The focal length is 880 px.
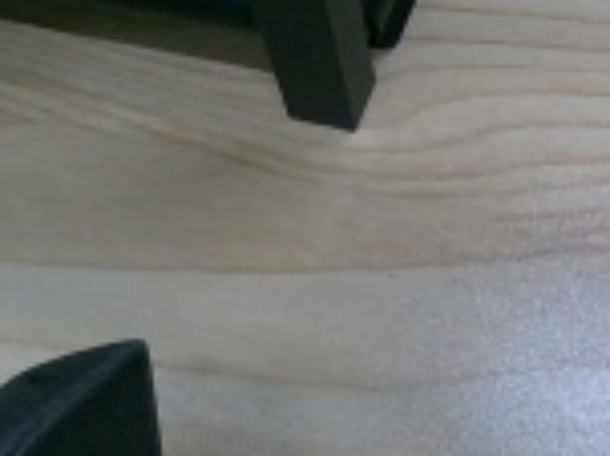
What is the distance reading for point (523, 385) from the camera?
0.132 meters

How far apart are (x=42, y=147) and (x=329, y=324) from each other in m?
0.067

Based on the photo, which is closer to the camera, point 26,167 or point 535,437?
point 535,437

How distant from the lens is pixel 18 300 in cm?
16.1

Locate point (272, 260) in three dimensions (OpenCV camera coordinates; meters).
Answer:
(-0.005, 0.006, 0.154)

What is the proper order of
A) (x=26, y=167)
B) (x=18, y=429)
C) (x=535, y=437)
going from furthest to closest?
(x=26, y=167), (x=535, y=437), (x=18, y=429)

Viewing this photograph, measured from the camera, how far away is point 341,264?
0.493ft

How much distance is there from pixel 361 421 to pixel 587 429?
0.035 metres

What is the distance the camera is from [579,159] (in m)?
0.149

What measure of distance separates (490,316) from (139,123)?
7.6 cm

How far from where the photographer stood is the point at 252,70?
0.174 m

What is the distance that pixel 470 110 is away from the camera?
159 millimetres

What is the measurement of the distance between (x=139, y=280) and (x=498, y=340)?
0.062 m

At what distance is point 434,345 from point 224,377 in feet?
0.112

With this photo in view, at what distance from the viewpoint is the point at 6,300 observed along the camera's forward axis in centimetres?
16.2

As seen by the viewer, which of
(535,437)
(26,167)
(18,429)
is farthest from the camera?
(26,167)

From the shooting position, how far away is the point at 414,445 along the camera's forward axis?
5.20 inches

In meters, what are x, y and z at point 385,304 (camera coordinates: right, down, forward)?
(0.013, 0.013, 0.145)

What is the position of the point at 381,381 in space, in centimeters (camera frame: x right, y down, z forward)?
(1.2, 2.4, 13.9)

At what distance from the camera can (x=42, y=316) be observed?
16.0 cm

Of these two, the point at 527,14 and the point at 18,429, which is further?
the point at 527,14

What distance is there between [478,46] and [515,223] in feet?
0.127
